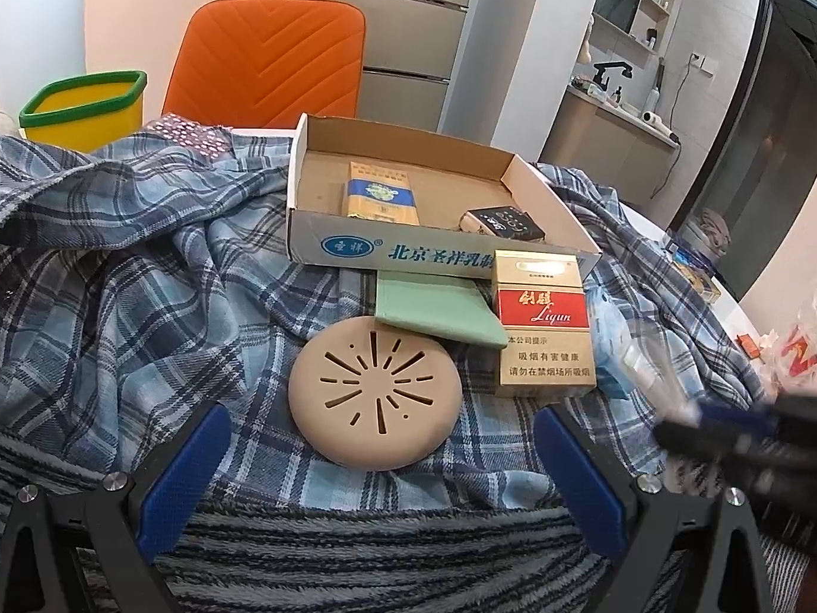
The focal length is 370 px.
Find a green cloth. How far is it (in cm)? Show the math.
Location: (434, 307)
Edge pixels: (376, 294), (497, 317)
Size in pixels = √((497 - 376)² + (317 - 294)²) = 123 px
Actual size ≈ 6.7 cm
Distance = focal length × actual size / size in pixels = 370 × 6.7 / 123 = 20.2 cm
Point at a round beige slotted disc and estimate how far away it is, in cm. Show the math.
Location: (375, 389)
Edge pixels: (292, 367), (454, 426)
Size in pixels = √((454 - 292)² + (426 - 367)²) = 172 px
Actual size ≈ 7.9 cm
Distance = focal length × actual size / size in pixels = 370 × 7.9 / 172 = 17.0 cm
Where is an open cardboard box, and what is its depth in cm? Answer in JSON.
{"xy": [399, 252], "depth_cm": 22.4}
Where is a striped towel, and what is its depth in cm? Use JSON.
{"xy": [369, 568], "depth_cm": 9.0}
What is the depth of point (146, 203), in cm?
20.0
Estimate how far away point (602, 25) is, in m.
1.149
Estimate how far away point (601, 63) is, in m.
1.254
